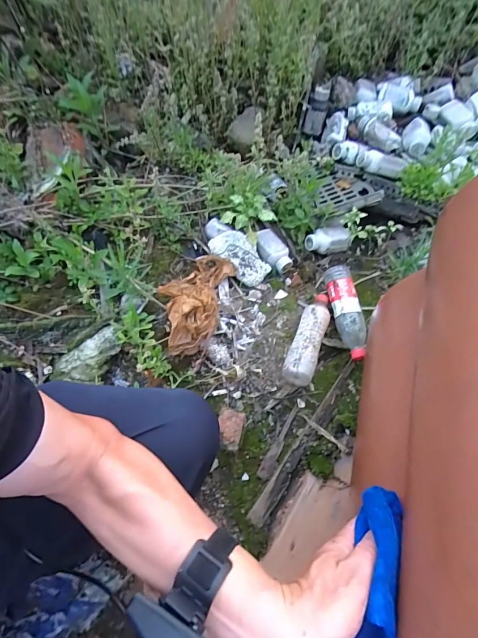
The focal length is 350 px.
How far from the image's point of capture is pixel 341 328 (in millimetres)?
827

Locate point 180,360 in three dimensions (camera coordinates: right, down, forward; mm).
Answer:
(-131, 93, 793)

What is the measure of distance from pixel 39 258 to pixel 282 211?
60.8 centimetres

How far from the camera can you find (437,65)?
1.047 metres

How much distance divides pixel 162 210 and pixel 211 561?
789 mm

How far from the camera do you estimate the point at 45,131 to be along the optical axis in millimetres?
923

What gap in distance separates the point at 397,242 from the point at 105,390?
2.840ft

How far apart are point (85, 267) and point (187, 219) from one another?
0.923 ft

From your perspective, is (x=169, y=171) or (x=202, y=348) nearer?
(x=202, y=348)

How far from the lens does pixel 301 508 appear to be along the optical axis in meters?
0.698

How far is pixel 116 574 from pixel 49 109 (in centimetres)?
120.1

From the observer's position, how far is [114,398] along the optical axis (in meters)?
0.427

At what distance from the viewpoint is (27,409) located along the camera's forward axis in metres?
0.258

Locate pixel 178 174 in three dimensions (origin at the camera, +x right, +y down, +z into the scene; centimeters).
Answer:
(-17.2, -41.2, 101.0)

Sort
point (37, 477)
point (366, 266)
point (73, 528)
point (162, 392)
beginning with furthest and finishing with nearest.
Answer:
point (366, 266), point (162, 392), point (73, 528), point (37, 477)

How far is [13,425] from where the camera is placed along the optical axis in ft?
0.805

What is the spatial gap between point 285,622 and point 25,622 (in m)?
0.554

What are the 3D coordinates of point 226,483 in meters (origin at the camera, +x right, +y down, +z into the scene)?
(-0.024, 0.328, 0.708)

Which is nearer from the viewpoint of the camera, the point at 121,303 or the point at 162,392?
the point at 162,392

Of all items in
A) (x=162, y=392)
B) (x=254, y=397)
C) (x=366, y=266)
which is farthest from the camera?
(x=366, y=266)

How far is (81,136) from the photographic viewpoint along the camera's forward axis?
1.017 metres

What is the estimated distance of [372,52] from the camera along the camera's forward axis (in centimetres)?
114.2

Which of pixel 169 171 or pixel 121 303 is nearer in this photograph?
pixel 121 303
